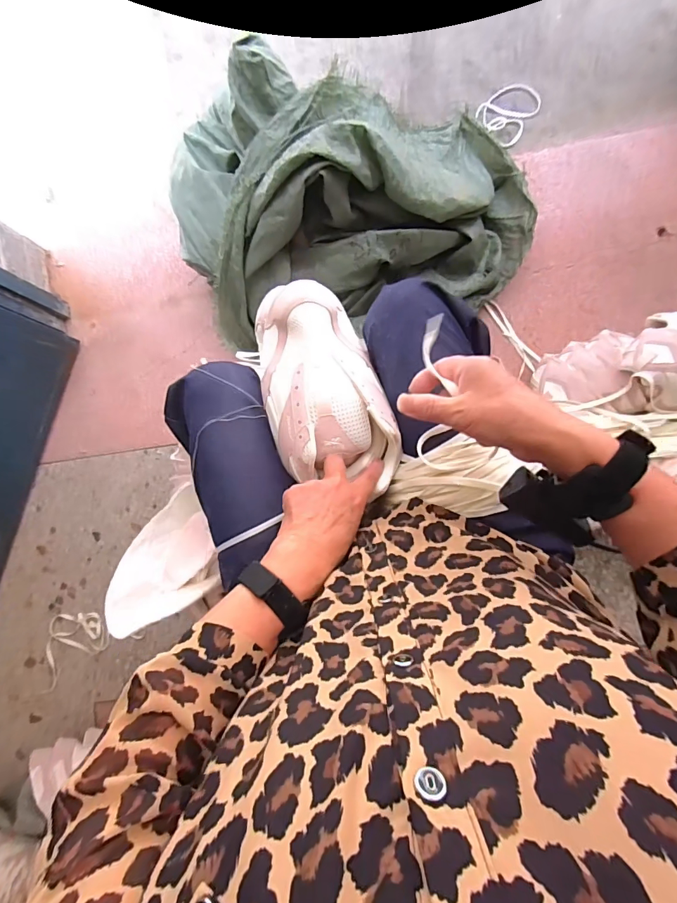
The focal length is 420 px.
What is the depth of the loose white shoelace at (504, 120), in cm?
90.5
